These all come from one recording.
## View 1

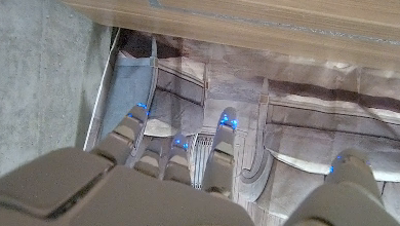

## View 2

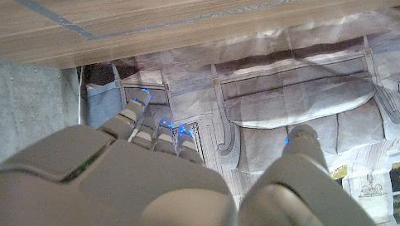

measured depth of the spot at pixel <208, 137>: 70.3 cm.
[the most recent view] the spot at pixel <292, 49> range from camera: 66.1 cm.
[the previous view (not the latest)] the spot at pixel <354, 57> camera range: 59.7 cm.
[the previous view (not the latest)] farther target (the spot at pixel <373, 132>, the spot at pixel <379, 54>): The spot at pixel <373, 132>.
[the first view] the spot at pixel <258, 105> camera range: 67.7 cm.
